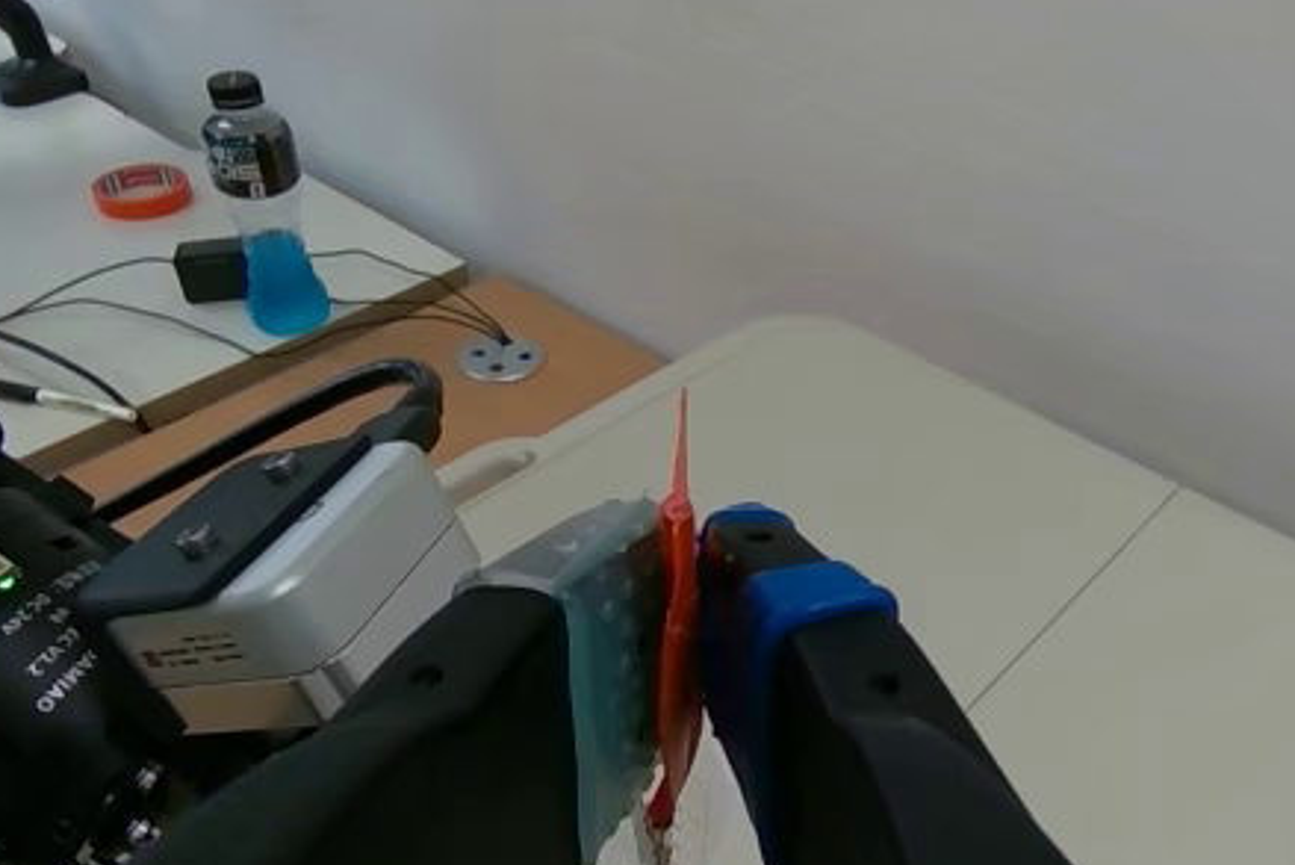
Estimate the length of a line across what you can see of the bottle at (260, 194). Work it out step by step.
Real size ≈ 23.1 cm
Edge pixels: (234, 72), (290, 335)
Apparent size = √((290 − 234)² + (335 − 72)²) = 269 px
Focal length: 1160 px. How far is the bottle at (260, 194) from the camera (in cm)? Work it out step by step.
Distance from the camera = focal length × real size ÷ apparent size = 1160 × 23.1 ÷ 269 = 99.6 cm
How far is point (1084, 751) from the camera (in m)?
0.488
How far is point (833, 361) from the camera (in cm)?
69.3
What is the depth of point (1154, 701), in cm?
51.1
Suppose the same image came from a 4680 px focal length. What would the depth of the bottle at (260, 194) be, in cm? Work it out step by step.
Distance from the camera = focal length × real size ÷ apparent size = 4680 × 23.1 ÷ 269 = 401.9 cm
